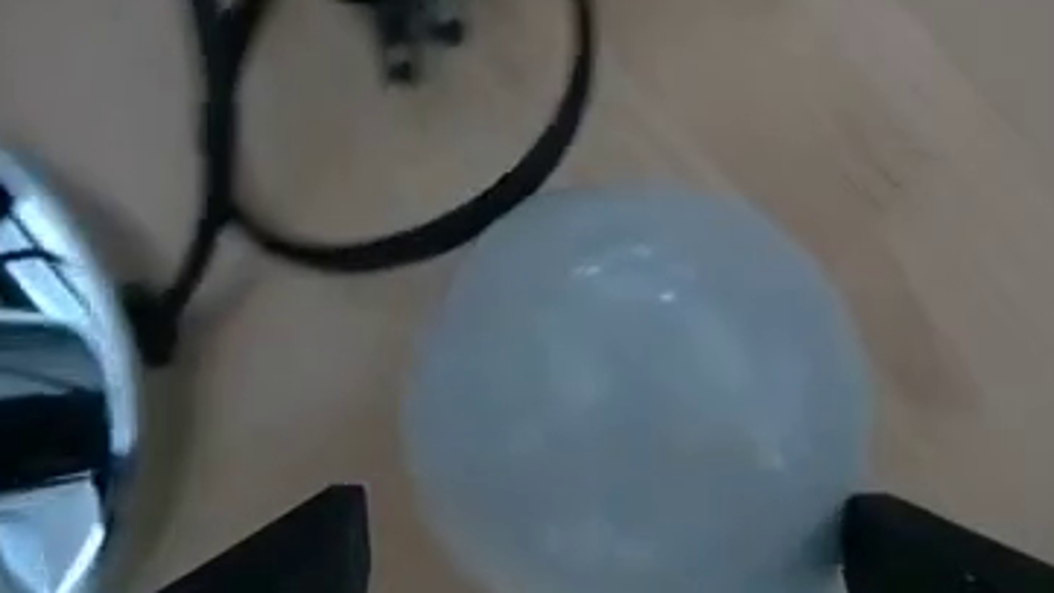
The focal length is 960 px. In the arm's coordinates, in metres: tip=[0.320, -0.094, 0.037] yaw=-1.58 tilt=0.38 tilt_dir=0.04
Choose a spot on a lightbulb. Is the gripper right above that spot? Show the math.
Lightbulb: pixel (646, 477)
Going straight down, the gripper lands at: (610, 514)
Offset right in the picture ≈ 0.004 m
Offset up in the picture ≈ 0.005 m
Picture right, in the arm's axes = (cos(yaw), sin(yaw)) = (cos(-1.58), sin(-1.58)) = (-0.009, -1.000)
Picture up, in the arm's axes = (-sin(yaw), cos(yaw)) = (1.000, -0.009)
Move = offset right × picture right + offset up × picture up = 0.004 × (-0.009, -1.000) + 0.005 × (1.000, -0.009) = (0.005, -0.004) m
Goal = tip + move = (0.320, -0.094) + (0.005, -0.004) = (0.325, -0.098) m
Length of the move = √(0.005² + (-0.004)²) = 0.006 m
Lined up (within 0.02 m)? 0.006 < 0.02, so yes
